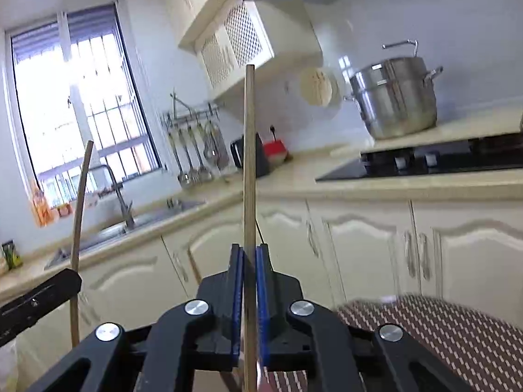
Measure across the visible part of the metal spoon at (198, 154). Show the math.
Actual span ~ 36.7 cm
Edge pixels: (188, 125), (207, 181)
Span in the image = sqrt((207 - 188)**2 + (181 - 125)**2) = 59 px
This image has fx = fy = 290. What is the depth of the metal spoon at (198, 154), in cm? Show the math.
Distance from the camera = focal length * actual span / span in the image = 290 * 36.7 / 59 = 180.4 cm
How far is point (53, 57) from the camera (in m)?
1.419
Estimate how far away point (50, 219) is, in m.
1.319
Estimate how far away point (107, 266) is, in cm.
97.2
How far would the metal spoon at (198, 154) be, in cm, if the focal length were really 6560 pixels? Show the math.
Distance from the camera = focal length * actual span / span in the image = 6560 * 36.7 / 59 = 4080.5 cm
